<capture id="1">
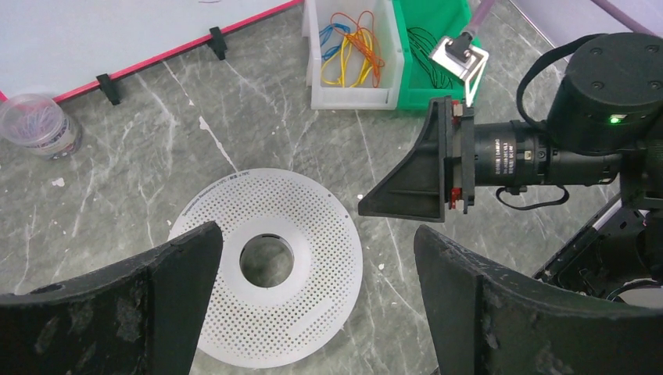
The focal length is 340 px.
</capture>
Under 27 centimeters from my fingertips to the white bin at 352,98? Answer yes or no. no
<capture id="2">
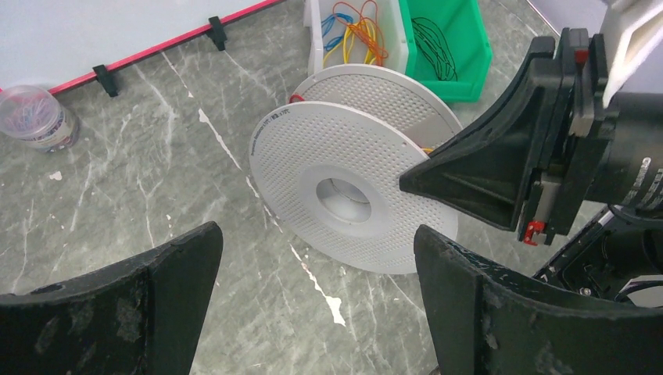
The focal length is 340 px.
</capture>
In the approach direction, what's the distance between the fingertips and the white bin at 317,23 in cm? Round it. approx. 34 centimeters
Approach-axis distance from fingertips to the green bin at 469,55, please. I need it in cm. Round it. approx. 38 centimeters
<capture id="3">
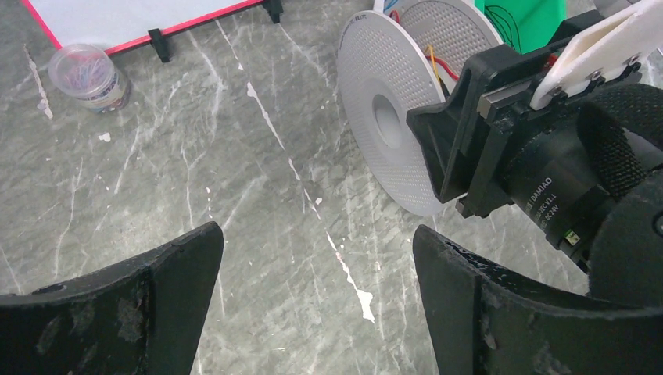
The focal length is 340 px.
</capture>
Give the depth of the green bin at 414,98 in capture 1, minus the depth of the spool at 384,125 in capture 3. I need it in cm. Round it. 13 centimeters
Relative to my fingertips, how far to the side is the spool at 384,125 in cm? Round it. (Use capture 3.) 6 centimeters right
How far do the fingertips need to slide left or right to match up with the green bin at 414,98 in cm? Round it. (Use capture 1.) 12 centimeters right
